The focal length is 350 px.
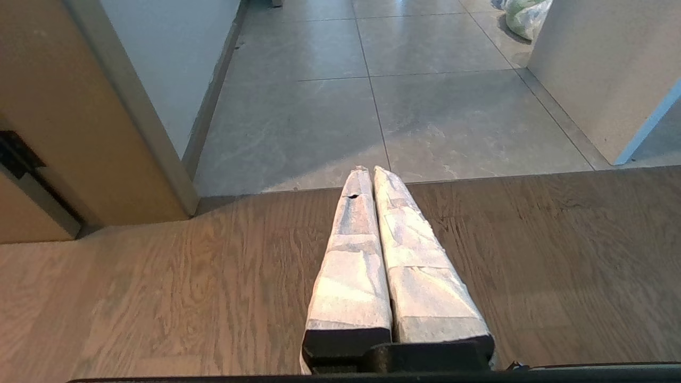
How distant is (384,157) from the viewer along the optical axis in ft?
3.557

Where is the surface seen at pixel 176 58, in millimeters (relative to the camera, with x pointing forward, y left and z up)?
(1020, 481, 413)

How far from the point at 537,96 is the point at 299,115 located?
0.901 metres

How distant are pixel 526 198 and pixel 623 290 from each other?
30.4 cm

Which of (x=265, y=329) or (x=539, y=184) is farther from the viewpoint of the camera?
(x=539, y=184)

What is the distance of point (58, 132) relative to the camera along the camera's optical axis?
70.8 cm

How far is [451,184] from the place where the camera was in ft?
3.281

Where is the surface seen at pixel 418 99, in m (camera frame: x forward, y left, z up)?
(1.306, -0.303, 0.372)

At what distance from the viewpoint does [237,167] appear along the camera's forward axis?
1.076 m

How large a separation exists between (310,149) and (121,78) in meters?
0.571

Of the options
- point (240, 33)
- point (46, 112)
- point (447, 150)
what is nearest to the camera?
point (46, 112)

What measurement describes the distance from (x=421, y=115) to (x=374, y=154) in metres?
0.281

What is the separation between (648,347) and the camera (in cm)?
68.6

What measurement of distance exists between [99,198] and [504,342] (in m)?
0.987

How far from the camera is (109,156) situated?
0.760m

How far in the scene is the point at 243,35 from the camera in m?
1.729

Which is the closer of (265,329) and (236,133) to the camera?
(265,329)

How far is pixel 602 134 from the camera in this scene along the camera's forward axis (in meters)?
1.055

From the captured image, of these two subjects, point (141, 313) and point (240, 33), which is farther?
point (240, 33)

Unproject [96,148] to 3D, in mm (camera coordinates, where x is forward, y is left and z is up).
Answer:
(741, 522, 106)

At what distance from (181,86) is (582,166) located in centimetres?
123.8

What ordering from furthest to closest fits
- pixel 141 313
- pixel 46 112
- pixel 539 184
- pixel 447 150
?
pixel 447 150 → pixel 539 184 → pixel 141 313 → pixel 46 112

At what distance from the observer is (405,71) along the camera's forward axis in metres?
1.452
